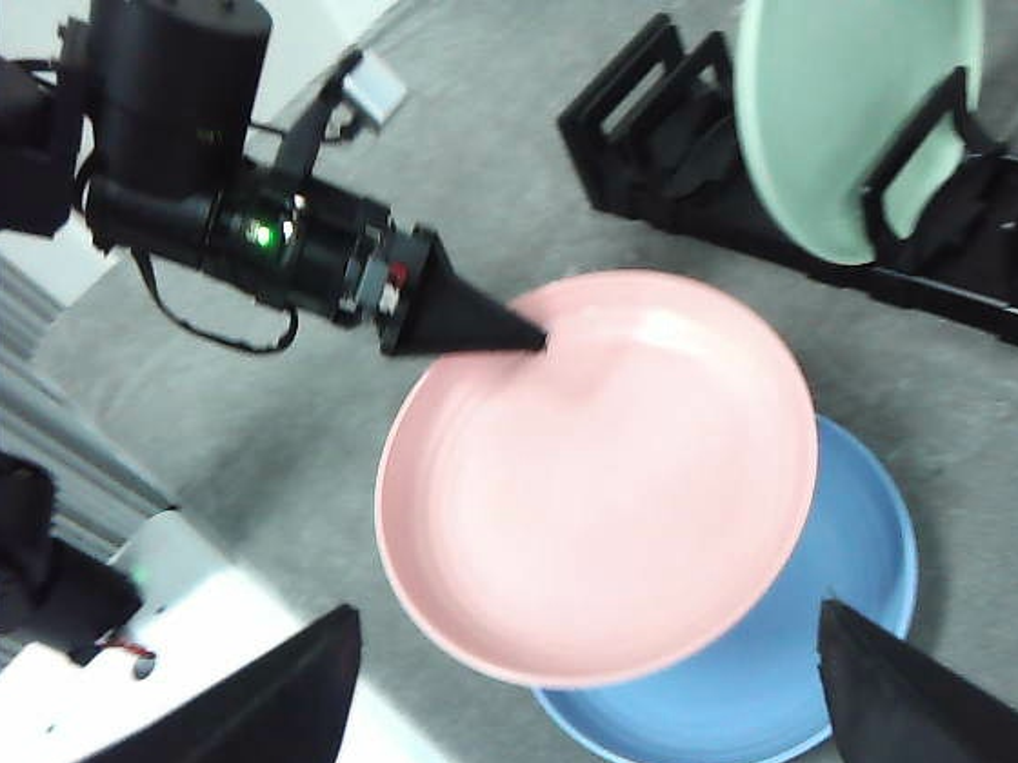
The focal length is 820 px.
**Does the blue plate seen at <733, 709> come before or after the image centre in a right-to-left scan?**
before

**Which way must the camera pan, right or left, for the green plate seen at <835, 73> to arrive at the middle of the frame?**
right

